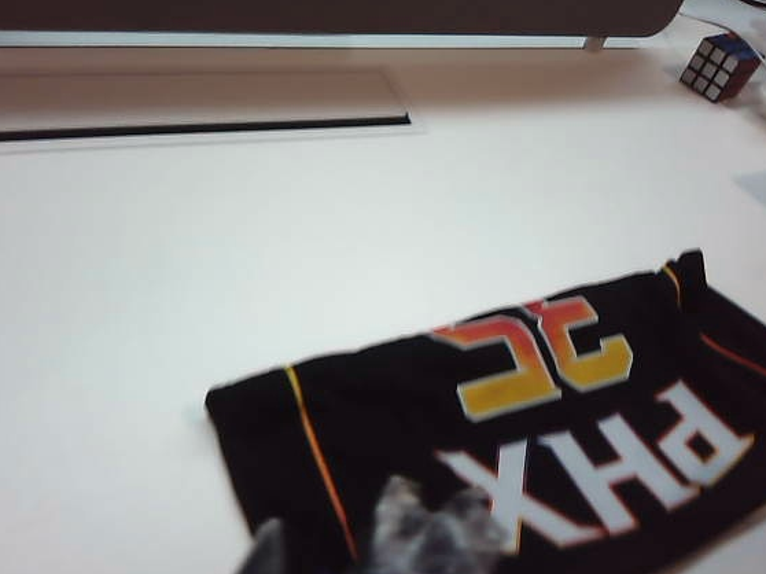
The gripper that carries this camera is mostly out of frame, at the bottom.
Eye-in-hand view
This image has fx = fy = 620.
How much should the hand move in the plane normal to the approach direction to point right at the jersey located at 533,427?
right by 10.8cm / down by 19.0cm
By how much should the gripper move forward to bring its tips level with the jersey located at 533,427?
25.5cm
